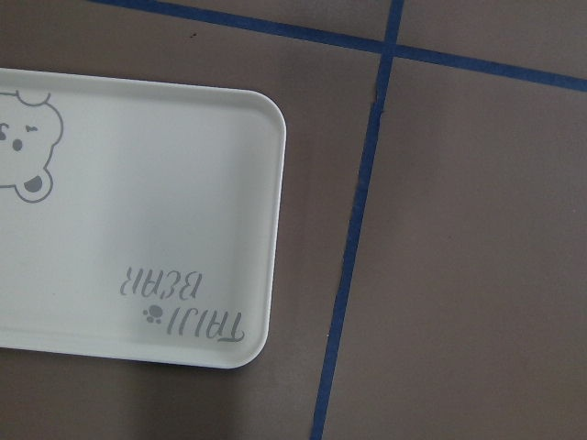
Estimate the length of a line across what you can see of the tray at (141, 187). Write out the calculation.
True size ~ 22.5 cm
Opposite edges: (119, 357), (144, 81)
Size in pixels = sqrt((144 - 119)**2 + (357 - 81)**2) = 277 px
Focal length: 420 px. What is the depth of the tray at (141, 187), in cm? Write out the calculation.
Distance from the camera = focal length * true size / size in pixels = 420 * 22.5 / 277 = 34.1 cm
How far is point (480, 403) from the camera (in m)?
0.355
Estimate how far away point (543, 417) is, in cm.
35.6
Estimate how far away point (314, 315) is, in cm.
35.2
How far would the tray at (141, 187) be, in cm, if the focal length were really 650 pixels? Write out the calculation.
Distance from the camera = focal length * true size / size in pixels = 650 * 22.5 / 277 = 52.8 cm
